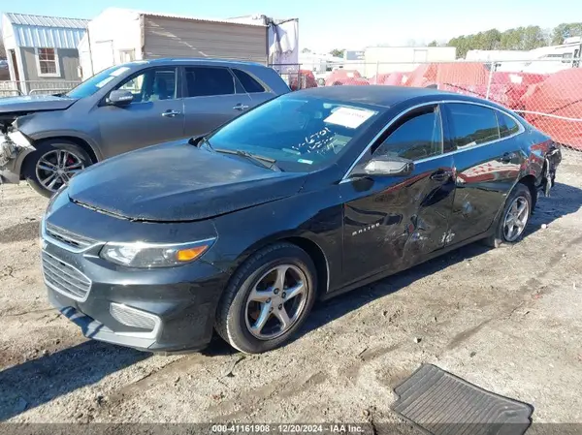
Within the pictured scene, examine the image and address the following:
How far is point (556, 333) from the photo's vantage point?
11.6 feet

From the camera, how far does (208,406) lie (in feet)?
8.65

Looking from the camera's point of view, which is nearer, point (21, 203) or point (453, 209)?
point (453, 209)

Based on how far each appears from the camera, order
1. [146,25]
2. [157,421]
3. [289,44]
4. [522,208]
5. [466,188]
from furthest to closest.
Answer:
[289,44]
[146,25]
[522,208]
[466,188]
[157,421]

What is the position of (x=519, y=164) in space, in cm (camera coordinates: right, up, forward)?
(232, 54, 482)

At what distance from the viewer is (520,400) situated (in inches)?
110

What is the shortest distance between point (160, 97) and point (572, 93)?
9107 millimetres

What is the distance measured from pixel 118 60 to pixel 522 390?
1581 centimetres

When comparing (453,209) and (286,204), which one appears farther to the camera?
(453,209)

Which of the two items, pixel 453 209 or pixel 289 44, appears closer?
pixel 453 209

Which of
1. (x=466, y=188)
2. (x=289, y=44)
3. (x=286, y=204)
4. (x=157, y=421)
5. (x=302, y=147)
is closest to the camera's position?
(x=157, y=421)

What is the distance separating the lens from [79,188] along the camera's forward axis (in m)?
3.15

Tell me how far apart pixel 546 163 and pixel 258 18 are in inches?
500

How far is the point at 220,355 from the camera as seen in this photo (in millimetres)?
3080

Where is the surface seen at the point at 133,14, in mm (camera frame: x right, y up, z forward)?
(-4626, 5978, 13914)

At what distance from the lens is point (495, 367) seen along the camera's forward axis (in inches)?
122

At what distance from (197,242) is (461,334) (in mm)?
2079

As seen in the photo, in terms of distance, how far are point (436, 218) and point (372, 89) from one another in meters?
1.30

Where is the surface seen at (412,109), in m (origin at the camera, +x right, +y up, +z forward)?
(0.97, 0.86, 3.79)

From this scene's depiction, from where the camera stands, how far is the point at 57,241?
2.83 m

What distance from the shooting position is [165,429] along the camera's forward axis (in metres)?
2.46

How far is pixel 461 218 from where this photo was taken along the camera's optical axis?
4.26 metres

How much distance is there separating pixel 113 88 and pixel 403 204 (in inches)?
174
